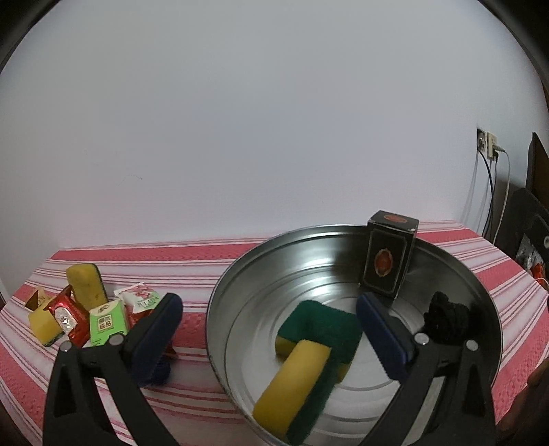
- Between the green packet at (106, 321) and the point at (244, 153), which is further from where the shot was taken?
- The point at (244, 153)
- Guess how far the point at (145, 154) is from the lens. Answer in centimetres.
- Approximately 32.1 centimetres
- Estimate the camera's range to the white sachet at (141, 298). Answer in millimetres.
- Approximately 214 millimetres
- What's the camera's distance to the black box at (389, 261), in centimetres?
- Approximately 20.8 centimetres
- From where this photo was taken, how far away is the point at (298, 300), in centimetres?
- Approximately 23.3 centimetres
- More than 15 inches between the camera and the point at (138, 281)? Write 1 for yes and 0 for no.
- 0
